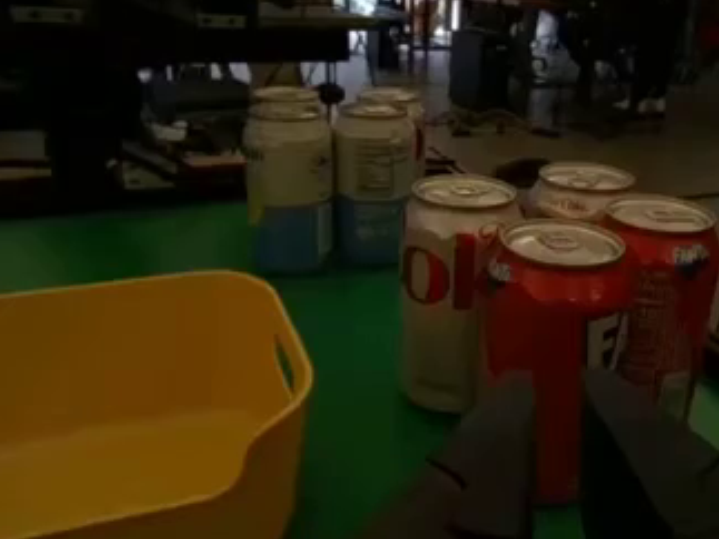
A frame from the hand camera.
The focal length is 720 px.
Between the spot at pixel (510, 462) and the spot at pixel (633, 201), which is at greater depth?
The spot at pixel (633, 201)
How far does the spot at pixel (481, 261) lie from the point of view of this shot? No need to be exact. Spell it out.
Three hundred twenty-three millimetres
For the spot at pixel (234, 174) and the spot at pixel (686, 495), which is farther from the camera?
The spot at pixel (234, 174)
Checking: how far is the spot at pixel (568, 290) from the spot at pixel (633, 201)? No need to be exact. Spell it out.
Ninety-nine millimetres
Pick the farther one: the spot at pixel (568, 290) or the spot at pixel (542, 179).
The spot at pixel (542, 179)
